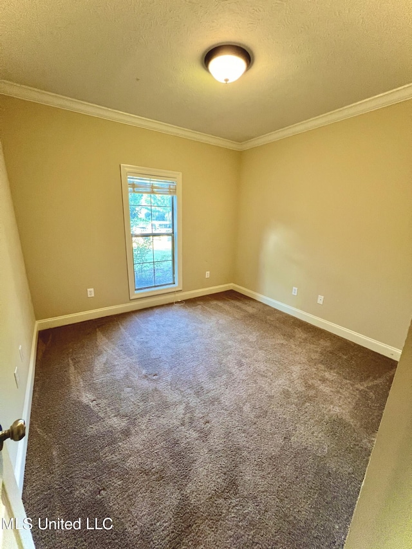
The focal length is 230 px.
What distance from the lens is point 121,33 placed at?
147cm

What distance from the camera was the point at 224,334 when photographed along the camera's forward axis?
2742mm

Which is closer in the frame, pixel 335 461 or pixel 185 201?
pixel 335 461

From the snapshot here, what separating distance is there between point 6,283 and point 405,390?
6.97 feet

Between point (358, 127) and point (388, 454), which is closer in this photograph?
point (388, 454)

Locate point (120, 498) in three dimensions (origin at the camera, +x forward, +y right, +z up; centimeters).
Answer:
(116, -44, -115)

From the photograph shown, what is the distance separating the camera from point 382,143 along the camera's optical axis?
7.29 feet

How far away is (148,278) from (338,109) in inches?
123

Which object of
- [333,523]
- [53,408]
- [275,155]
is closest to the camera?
[333,523]

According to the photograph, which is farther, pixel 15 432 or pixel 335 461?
pixel 335 461

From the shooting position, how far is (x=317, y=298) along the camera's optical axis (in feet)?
9.75

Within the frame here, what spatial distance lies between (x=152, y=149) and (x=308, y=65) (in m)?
1.97

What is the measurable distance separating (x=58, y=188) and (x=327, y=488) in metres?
3.39

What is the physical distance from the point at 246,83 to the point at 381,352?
3.00m

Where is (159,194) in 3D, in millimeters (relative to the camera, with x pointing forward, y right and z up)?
(3238, -669, 1145)

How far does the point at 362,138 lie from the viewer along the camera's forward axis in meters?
2.35

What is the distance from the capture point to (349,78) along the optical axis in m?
1.87

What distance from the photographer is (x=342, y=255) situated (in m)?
2.66

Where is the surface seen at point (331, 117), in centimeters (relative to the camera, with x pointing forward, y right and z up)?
(252, 140, 175)

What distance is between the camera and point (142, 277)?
3.44 meters

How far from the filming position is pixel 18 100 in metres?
2.17

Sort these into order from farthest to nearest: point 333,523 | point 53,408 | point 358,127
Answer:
point 358,127, point 53,408, point 333,523

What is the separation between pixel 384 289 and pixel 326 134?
73.8 inches
